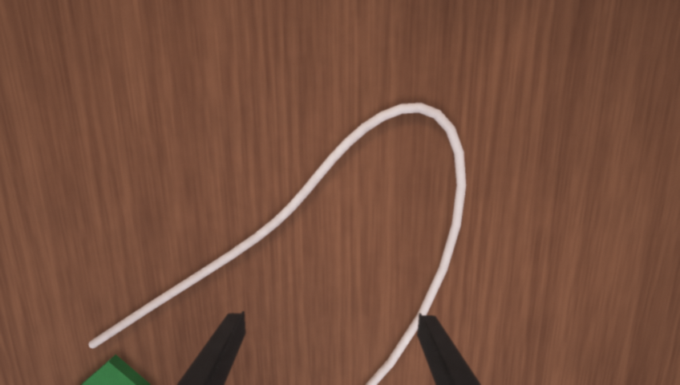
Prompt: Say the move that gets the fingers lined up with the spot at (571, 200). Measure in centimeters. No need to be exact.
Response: 14 cm to the right, then 2 cm up

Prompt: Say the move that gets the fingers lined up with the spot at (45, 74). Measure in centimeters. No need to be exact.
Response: 15 cm to the left, then 9 cm up

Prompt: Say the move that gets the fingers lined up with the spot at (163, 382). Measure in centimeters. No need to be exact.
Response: 11 cm to the left, then 11 cm down

